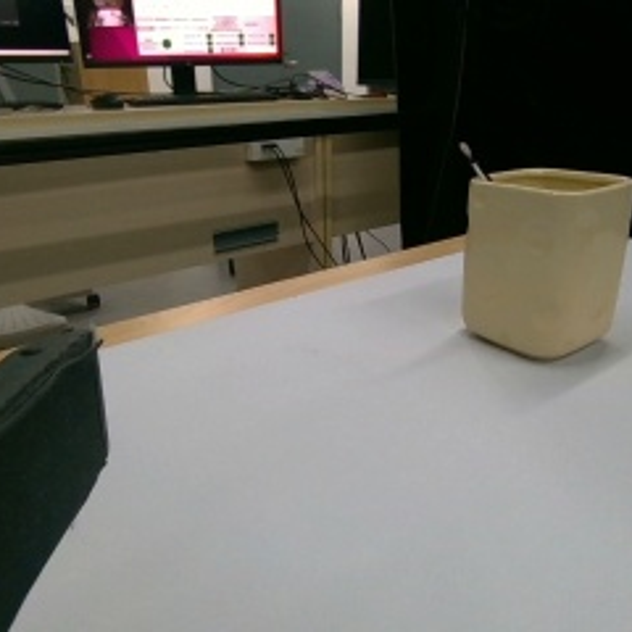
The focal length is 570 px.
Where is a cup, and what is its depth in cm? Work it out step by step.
Location: (549, 214)
Opposite edges: (463, 256), (623, 271)
Size in pixels = √((623 − 463)² + (271 − 256)²) = 161 px
Actual size ≈ 10.0 cm
Distance from the camera = focal length × actual size / size in pixels = 570 × 10.0 / 161 = 35.4 cm
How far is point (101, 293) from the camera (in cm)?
224.1
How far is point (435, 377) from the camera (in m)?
0.353
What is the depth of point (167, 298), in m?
2.167
